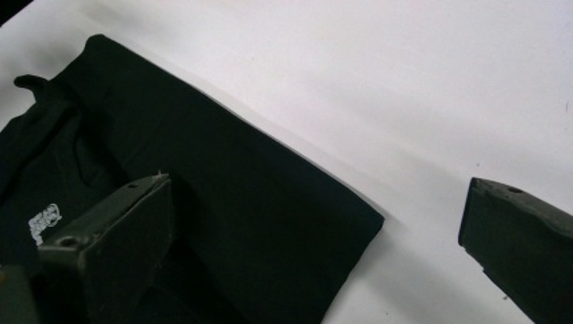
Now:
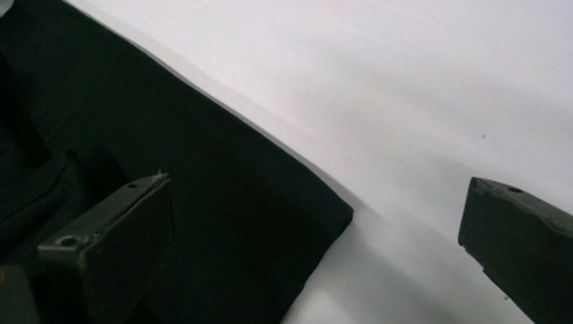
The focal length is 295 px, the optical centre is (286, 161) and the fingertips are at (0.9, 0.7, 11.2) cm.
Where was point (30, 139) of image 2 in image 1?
[111, 164]
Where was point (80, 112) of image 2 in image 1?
[151, 142]
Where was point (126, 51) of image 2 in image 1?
[188, 93]
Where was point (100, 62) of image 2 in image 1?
[167, 101]
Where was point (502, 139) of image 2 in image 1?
[491, 167]
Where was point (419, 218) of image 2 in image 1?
[434, 225]
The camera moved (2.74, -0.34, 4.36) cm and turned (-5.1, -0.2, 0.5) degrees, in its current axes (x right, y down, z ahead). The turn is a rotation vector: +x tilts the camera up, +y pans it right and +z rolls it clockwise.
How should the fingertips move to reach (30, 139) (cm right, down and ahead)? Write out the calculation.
Same point in image 1: (111, 164)
Lens distortion: small
Without the rotation = (111, 164) rotated by (5.1, 0.2, -0.5) degrees = (112, 139)
Disparity in x = 112 - 30 = 82 px
Pixels from centre = 112 - 286 = -174 px
Depth = (focal length * move right - pixels from centre * move ahead) / disparity = (295 * 2.74 - (-174) * 4.36) / 82 = (808.3 - (-758.64)) / 82 = 1566.94 / 82 = 19.1 cm
Right of the camera ≈ -16.8 cm
Down from the camera ≈ -1.5 cm
From the fingertips = (right, down, depth) - fingertips = (-16.8, -1.5, 19.1) - (0.9, 0.7, 11.2) = (-17.7, -2.2, 7.9) cm
Would the fingertips close on that exact spot? no
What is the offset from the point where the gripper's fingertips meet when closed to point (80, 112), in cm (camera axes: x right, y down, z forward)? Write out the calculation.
Same point in image 1: (151, 142)
Lens distortion: small
Without the rotation = (151, 142) rotated by (5.1, 0.2, -0.5) degrees = (151, 117)
Disparity in x = 151 - 80 = 71 px
Pixels from centre = 151 - 286 = -135 px
Depth = (focal length * move right - pixels from centre * move ahead) / disparity = (295 * 2.74 - (-135) * 4.36) / 71 = (808.3 - (-588.6)) / 71 = 1396.9 / 71 = 19.7 cm
Right of the camera = (x - centre x) * depth / focal length = (80 - 286) * 19.7 / 295 = -13.8 cm
Down from the camera = (y - centre y) * depth / focal length = (112 - 161) * 19.7 / 295 = -3.3 cm
From the fingertips = (right, down, depth) - fingertips = (-13.8, -3.3, 19.7) - (0.9, 0.7, 11.2) = (-14.7, -4.0, 8.5) cm
Would the fingertips close on that exact spot? no
